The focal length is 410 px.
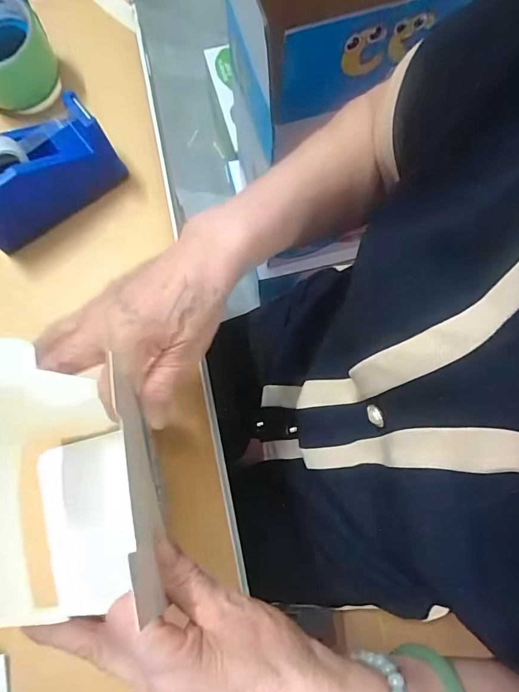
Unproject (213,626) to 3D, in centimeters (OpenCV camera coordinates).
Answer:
(-2.4, 14.9, 19.6)

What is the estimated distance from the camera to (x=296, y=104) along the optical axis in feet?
1.667

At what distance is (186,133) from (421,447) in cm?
123.7

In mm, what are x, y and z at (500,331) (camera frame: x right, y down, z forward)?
(117, -5, 200)

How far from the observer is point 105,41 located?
51.7 centimetres

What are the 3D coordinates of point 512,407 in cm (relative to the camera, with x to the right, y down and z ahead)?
(12.4, 3.2, 19.7)

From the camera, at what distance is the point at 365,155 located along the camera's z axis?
1.134 ft

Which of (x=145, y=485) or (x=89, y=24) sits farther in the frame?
(x=89, y=24)

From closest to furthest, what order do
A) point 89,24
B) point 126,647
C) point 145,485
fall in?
point 126,647
point 145,485
point 89,24

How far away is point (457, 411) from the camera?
220 mm

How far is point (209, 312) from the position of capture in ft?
0.890

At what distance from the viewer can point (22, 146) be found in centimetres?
38.7

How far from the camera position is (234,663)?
185mm

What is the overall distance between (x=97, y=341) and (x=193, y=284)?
7.3cm

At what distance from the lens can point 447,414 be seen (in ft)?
0.738

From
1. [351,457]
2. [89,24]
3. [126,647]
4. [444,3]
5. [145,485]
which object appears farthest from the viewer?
[89,24]

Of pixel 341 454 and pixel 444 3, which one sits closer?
pixel 341 454

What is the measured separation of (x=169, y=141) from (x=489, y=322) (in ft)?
3.929

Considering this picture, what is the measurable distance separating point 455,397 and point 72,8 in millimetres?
606

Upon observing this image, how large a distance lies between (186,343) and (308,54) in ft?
1.175

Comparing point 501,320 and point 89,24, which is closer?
point 501,320

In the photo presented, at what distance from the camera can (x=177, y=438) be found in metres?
0.359

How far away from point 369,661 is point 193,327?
0.244 metres
